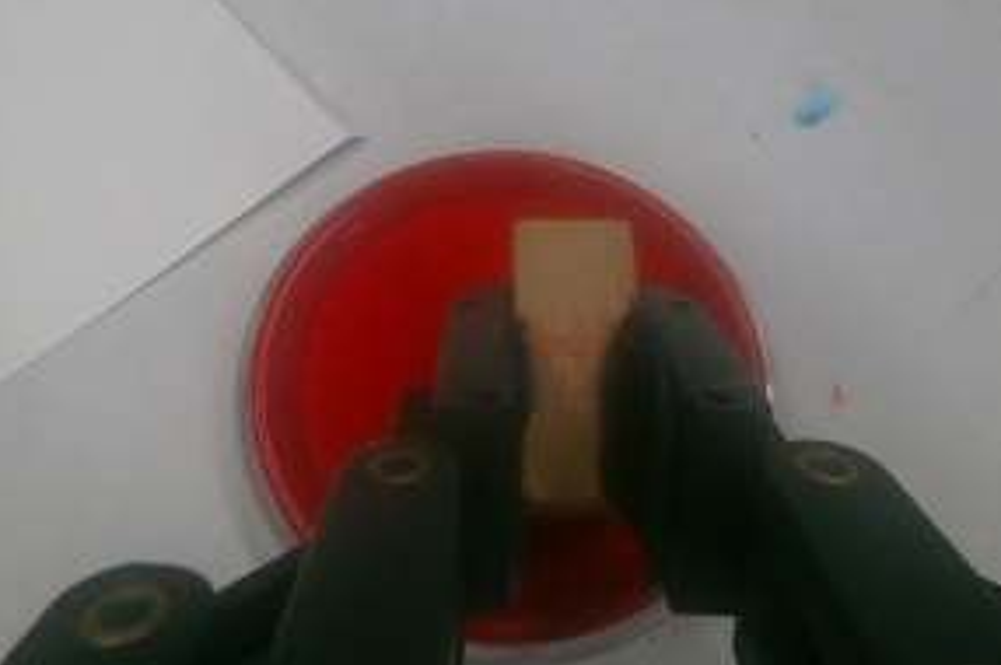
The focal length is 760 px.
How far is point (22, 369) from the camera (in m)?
0.124
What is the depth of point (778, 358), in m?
0.131
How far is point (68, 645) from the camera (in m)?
0.056
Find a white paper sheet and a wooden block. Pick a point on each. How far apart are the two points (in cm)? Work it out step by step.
White paper sheet: at (36, 117), depth ≈ 14.3 cm
Wooden block: at (572, 253), depth ≈ 9.7 cm
Gap in the image plane ≈ 10.2 cm
Depth gap = 14.3 − 9.7 = 4.6 cm
Straight-line distance = √(gap in the image plane² + depth gap²) = √(10.2² + 4.6²) = 11.2 cm
